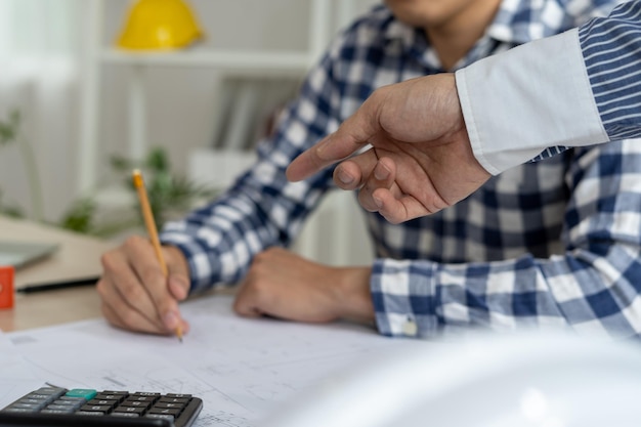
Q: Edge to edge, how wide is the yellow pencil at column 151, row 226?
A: 8 millimeters
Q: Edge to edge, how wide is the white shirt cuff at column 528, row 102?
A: 99 millimeters
